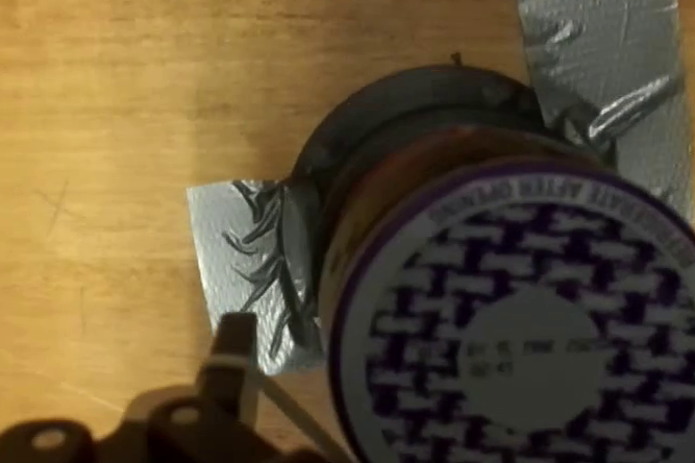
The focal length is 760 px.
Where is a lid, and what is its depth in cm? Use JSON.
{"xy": [535, 323], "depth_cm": 12.0}
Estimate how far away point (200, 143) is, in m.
0.253
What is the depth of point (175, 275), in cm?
26.2
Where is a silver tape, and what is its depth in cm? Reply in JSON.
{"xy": [599, 21], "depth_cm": 24.0}
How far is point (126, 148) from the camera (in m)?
0.254
